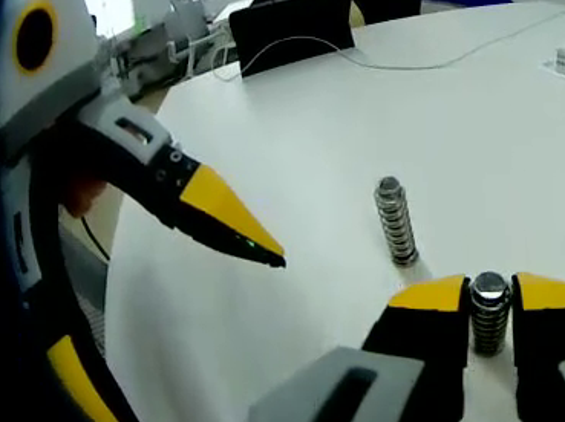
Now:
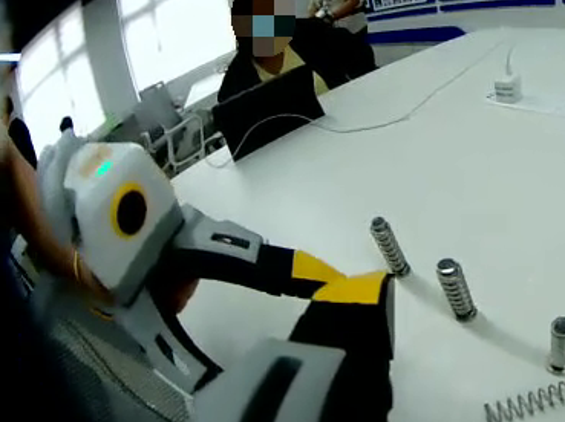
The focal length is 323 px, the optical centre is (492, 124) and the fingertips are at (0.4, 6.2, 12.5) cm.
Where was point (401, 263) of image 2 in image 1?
[408, 249]
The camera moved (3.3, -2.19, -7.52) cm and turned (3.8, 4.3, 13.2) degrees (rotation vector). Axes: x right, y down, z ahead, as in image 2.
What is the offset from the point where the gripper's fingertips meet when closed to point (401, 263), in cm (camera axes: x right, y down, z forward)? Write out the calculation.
Match in image 1: (408, 249)
Lens distortion: too large to triangulate
Depth by eye: about 23.4 cm
Right of the camera: about -7.3 cm
Down from the camera: about 11.2 cm
From the fingertips = (right, down, depth) - fingertips = (-7.3, 11.2, 23.4) - (0.4, 6.2, 12.5) = (-7.7, 5.0, 10.9) cm
Between the fingers? no
